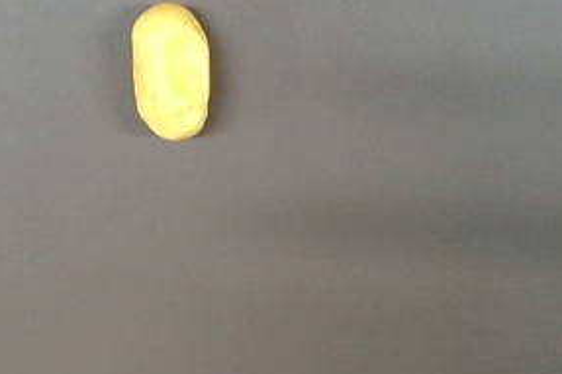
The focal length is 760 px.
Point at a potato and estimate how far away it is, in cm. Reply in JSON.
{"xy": [171, 71], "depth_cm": 51.3}
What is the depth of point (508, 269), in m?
0.594
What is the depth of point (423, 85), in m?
0.554
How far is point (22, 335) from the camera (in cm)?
63.7
